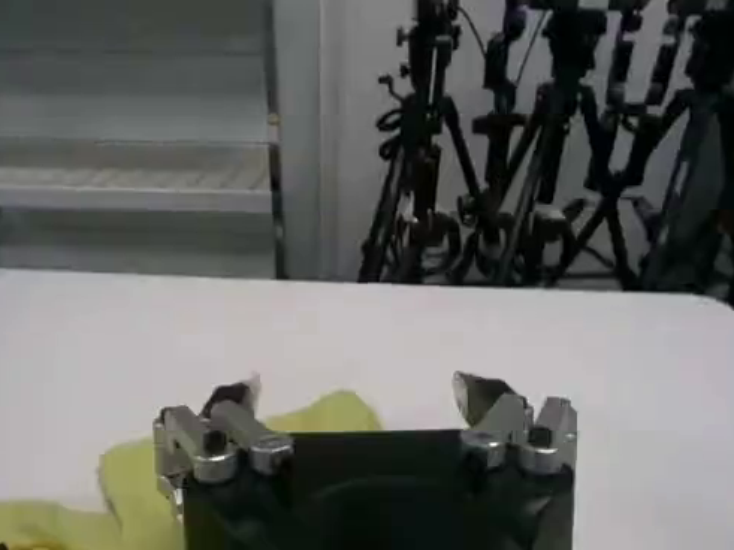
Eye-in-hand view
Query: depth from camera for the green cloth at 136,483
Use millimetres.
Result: 243 mm
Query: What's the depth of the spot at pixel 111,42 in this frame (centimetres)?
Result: 114.2 cm
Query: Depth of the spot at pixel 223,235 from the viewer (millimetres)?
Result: 1271 mm
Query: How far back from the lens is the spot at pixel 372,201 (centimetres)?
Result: 141.6 cm
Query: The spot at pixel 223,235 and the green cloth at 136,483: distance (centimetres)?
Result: 108.0 cm
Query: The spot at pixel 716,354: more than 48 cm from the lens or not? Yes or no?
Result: No
